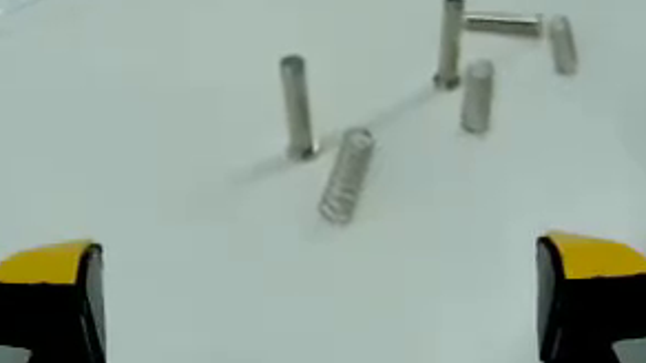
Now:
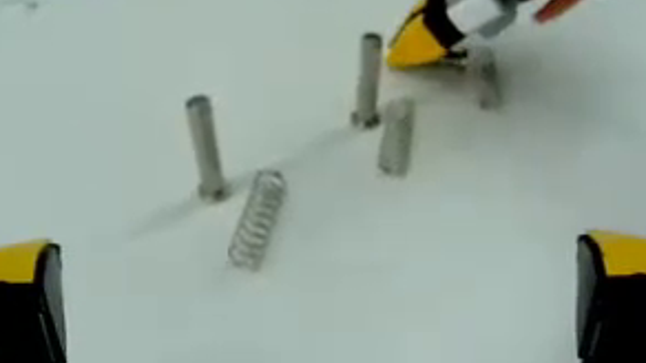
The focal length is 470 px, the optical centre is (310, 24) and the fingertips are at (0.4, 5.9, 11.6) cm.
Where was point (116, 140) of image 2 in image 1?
[202, 104]
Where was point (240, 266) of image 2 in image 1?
[330, 222]
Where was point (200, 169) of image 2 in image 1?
[289, 128]
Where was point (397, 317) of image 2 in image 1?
[481, 270]
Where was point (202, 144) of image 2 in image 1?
[294, 104]
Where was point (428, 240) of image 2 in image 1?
[509, 196]
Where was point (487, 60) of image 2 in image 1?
[562, 25]
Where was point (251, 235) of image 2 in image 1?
[341, 191]
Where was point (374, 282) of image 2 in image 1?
[460, 236]
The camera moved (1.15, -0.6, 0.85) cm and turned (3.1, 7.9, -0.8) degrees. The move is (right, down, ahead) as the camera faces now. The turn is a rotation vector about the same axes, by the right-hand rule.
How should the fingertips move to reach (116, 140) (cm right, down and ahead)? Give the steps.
Same point in image 1: (202, 104)
Lens distortion: too large to triangulate
Depth by eye ~ 25.7 cm
Right of the camera ~ -11.6 cm
Down from the camera ~ 6.9 cm
From the fingertips = (right, down, depth) - fingertips = (-11.6, 6.9, 25.7) - (0.4, 5.9, 11.6) = (-12.0, 1.0, 14.1) cm
Between the fingers? no
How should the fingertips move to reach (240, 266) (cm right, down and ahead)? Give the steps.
Same point in image 1: (330, 222)
Lens distortion: too large to triangulate
Depth by eye ~ 18.6 cm
Right of the camera ~ -3.1 cm
Down from the camera ~ 10.7 cm
From the fingertips = (right, down, depth) - fingertips = (-3.1, 10.7, 18.6) - (0.4, 5.9, 11.6) = (-3.5, 4.8, 7.0) cm
Between the fingers? no
